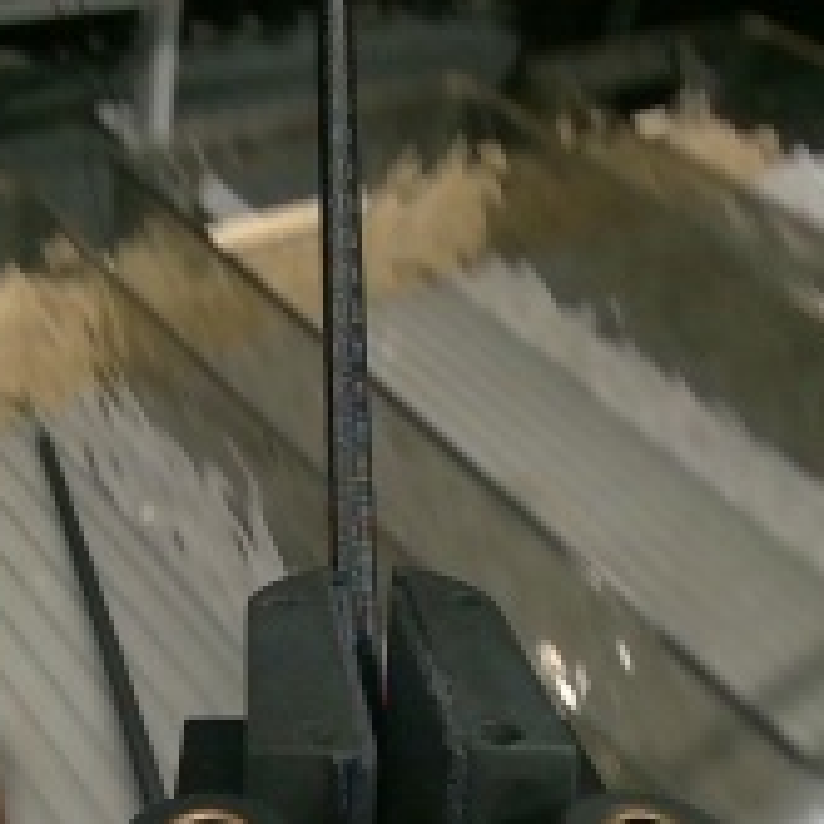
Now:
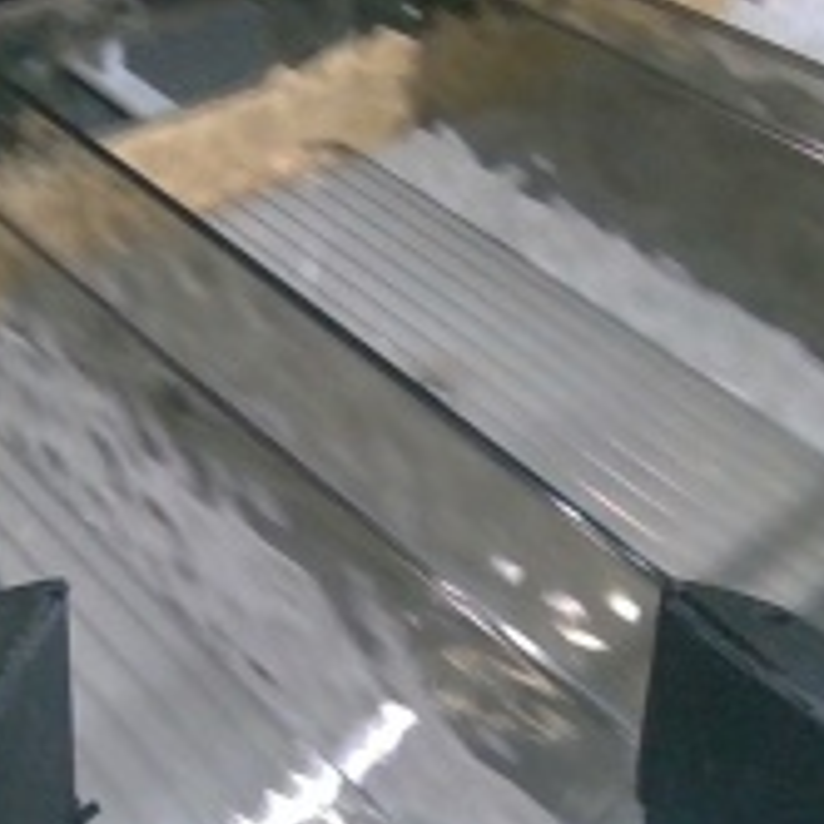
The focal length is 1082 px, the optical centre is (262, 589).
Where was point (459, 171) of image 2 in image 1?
[535, 306]
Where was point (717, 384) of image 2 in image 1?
[758, 522]
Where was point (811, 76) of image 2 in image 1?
out of view
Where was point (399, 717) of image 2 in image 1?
hidden
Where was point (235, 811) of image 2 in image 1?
out of view
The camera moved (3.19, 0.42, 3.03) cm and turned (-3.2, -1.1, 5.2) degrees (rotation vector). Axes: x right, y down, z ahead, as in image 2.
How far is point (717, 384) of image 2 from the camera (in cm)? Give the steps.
Match in image 1: (758, 522)
Lens distortion: small
Corrected for the turn = (758, 522) rotated by (3.2, 1.1, -5.2) degrees = (776, 414)
Shift in x = 776 − 717 = 59 px
Pixels from centre = 776 − 262 = 514 px
Depth = (focal length × move right − pixels from centre × move ahead) ÷ shift = (1082 × 3.19 − 514 × 3.03) ÷ 59 = (3451.58 − 1557.42) ÷ 59 = 1894.16 ÷ 59 = 32.1 cm
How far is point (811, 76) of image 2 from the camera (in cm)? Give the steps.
Match in image 1: out of view, so can't triangulate
Depth by eye ≈ 29.7 cm
